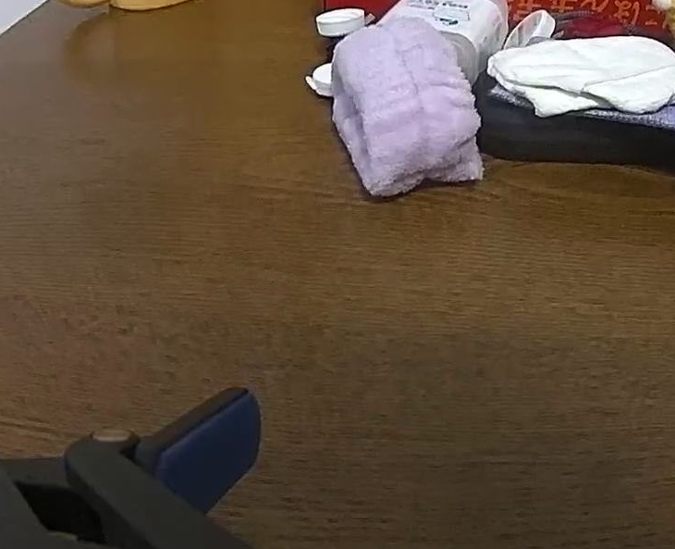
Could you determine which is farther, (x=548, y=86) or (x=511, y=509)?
(x=548, y=86)

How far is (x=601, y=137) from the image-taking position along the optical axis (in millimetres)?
300

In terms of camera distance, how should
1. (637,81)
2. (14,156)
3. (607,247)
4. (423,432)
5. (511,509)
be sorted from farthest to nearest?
(14,156), (637,81), (607,247), (423,432), (511,509)

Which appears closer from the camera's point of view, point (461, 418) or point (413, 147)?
point (461, 418)

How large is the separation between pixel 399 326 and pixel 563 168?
128mm

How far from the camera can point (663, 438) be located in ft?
0.647

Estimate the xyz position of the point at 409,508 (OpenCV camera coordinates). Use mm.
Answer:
(19, 67, 190)

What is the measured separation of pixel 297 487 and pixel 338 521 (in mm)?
17

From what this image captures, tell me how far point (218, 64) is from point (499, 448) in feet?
1.024

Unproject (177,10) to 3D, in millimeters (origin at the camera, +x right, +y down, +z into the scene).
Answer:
(-133, -201, 507)

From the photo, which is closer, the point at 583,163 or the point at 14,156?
the point at 583,163

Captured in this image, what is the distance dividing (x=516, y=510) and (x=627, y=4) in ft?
1.180

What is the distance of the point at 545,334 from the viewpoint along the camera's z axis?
23.6 cm

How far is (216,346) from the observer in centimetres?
24.4

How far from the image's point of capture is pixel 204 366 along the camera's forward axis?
237 mm

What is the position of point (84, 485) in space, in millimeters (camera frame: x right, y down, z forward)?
(-36, 29, 87)

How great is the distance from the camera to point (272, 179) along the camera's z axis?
0.320 meters

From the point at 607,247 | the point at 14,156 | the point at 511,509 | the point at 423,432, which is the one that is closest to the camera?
the point at 511,509

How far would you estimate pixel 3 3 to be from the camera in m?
0.928

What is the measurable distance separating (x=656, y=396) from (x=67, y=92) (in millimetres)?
378

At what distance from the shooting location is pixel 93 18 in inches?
20.17

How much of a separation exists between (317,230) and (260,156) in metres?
0.067

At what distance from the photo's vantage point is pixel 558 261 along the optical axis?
10.38 inches
